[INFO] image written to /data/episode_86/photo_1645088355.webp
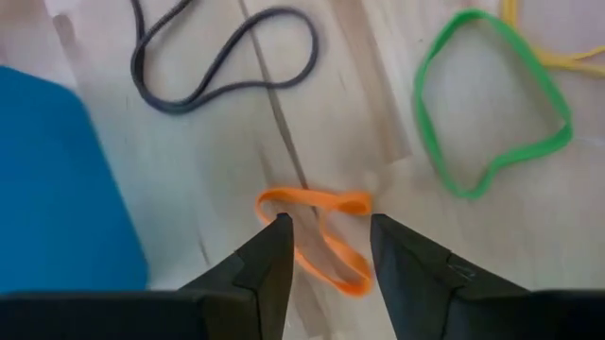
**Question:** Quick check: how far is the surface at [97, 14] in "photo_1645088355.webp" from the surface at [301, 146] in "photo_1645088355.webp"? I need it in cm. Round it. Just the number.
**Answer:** 11

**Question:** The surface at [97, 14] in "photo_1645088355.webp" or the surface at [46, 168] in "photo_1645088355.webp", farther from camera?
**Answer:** surface at [97, 14] in "photo_1645088355.webp"

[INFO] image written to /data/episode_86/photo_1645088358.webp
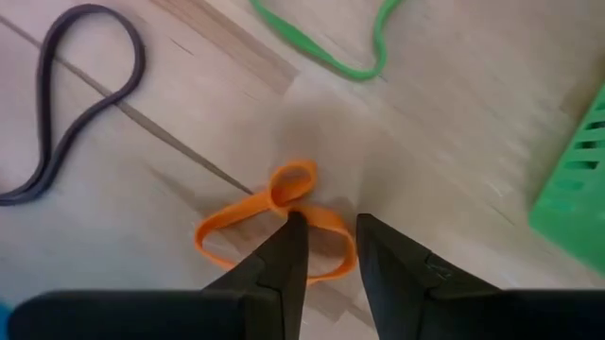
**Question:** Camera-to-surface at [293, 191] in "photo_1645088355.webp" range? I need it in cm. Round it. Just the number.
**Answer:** 13

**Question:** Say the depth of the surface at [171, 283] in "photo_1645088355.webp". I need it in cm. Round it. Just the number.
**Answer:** 14

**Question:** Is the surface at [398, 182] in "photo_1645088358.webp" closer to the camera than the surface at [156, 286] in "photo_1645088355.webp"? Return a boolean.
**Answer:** True

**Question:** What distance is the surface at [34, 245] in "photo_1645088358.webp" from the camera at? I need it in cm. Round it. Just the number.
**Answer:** 11

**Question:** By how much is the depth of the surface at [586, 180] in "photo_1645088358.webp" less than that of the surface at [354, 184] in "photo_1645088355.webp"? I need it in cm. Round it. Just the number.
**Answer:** 4

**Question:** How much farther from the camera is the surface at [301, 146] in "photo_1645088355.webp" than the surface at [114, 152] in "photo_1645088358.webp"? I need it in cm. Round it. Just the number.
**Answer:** 2

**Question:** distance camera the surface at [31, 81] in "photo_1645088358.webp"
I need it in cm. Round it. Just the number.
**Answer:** 10

